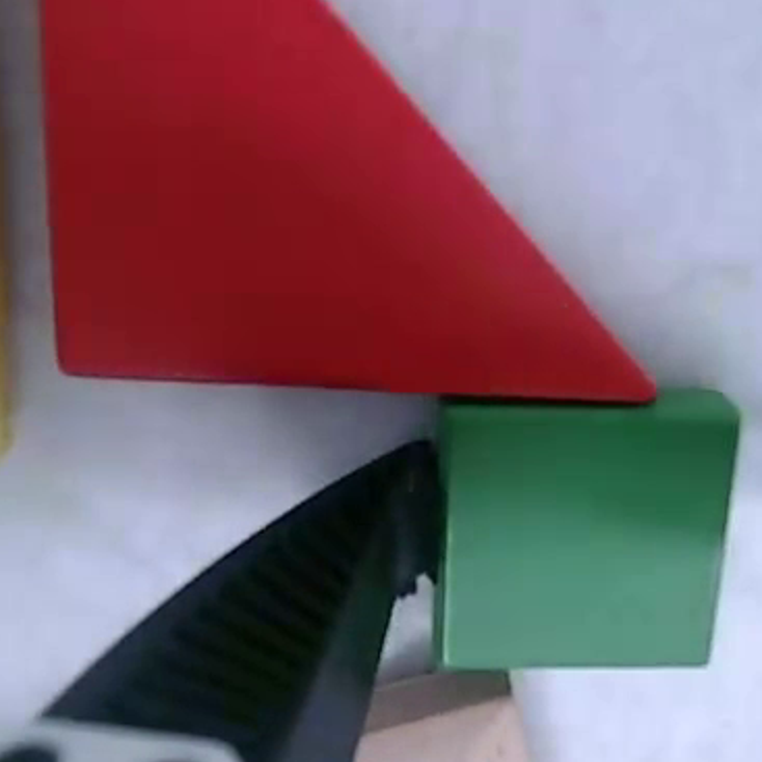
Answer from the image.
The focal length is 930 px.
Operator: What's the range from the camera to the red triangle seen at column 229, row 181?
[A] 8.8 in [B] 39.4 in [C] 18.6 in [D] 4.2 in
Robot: D
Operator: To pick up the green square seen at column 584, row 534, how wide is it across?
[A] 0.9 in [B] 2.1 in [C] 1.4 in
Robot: C
